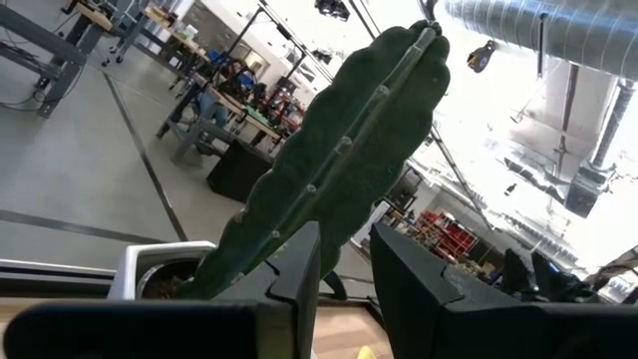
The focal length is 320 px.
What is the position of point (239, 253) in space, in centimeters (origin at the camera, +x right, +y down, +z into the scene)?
(-4.3, 3.8, 17.1)

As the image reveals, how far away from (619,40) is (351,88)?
2291mm

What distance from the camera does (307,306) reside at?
7.7 cm

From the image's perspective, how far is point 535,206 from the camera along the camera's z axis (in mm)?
3947

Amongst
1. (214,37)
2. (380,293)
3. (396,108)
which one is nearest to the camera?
(380,293)

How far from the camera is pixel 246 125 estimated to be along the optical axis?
3.378m

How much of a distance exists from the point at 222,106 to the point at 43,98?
1.310 meters

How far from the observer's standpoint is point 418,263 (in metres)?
0.074

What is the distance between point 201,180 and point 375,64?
3.168 meters

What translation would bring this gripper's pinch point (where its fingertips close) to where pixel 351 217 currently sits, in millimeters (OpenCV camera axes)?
(5, -1, 53)

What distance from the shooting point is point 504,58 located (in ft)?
9.632

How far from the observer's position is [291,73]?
3.907 m

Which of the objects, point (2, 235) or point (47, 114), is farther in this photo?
point (47, 114)

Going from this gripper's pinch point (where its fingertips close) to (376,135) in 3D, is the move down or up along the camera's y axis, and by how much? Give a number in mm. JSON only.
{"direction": "up", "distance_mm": 42}

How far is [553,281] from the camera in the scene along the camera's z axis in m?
0.614

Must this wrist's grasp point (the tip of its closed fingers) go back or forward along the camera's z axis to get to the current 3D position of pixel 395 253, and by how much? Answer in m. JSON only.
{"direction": "back", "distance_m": 0.028}

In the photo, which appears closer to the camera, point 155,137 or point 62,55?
point 62,55

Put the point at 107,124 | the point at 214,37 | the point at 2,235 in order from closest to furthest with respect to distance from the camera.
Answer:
the point at 2,235
the point at 107,124
the point at 214,37

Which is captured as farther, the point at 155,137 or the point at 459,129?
the point at 459,129

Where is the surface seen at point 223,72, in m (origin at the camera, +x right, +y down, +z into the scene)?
(-1.012, -1.132, 3.332)

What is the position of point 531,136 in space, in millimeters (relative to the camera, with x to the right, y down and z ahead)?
(2345, -507, 3569)

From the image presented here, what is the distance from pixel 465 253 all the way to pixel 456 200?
2.296 feet

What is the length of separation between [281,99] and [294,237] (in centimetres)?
381.2

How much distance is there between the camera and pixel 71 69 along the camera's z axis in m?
2.187

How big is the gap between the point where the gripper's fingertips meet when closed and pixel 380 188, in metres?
0.058

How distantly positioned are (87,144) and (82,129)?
222 millimetres

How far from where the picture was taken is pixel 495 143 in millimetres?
3968
